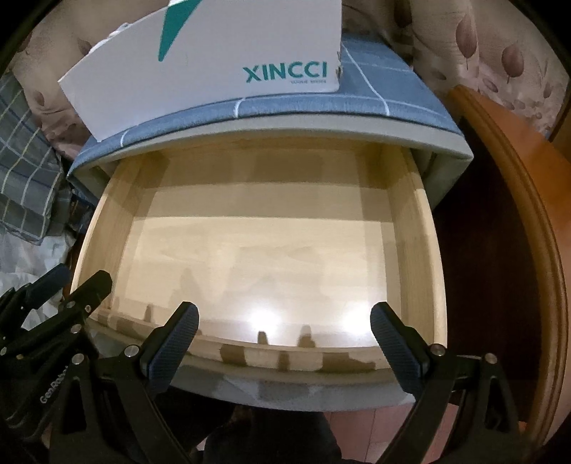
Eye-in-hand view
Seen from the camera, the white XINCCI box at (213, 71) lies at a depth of 14.6 cm.
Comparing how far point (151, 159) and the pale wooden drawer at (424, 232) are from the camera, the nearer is the pale wooden drawer at (424, 232).
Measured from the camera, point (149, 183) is 33.1 cm away.
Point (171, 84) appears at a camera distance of 15.0 cm.
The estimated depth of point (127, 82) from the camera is 13.3 cm.
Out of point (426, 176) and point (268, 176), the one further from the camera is point (268, 176).
